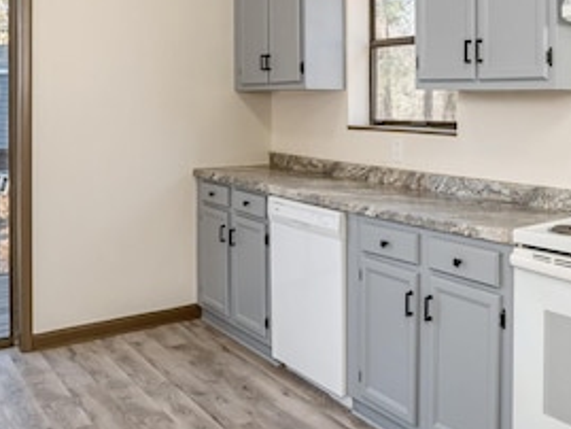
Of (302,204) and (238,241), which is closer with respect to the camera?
(302,204)

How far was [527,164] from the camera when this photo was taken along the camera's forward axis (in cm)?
300

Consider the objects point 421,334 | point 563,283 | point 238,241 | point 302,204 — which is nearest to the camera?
point 563,283

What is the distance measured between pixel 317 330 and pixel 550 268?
1.43 m

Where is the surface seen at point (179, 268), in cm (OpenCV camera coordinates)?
(-68, 33, 450)

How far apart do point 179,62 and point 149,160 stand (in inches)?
25.8

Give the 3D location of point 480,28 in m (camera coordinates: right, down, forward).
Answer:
(0.83, -0.79, 2.73)

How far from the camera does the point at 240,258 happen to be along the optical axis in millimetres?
4010

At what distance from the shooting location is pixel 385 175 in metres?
3.79

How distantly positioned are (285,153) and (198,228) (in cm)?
76

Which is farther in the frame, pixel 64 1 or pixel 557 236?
pixel 64 1

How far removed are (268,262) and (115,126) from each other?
130 centimetres

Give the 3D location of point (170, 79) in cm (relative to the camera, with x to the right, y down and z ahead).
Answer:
(-73, -88, 428)

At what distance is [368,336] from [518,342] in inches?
33.8

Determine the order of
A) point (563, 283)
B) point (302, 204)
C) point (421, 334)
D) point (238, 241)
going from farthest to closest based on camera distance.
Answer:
point (238, 241), point (302, 204), point (421, 334), point (563, 283)

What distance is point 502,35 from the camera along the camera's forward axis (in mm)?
2651

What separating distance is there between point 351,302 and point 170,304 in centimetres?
173

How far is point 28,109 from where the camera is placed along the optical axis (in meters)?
3.80

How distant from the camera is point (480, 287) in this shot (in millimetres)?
2485

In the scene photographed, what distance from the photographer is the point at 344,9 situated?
393cm

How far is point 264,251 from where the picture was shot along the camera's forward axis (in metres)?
3.76

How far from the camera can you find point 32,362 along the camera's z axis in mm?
3878
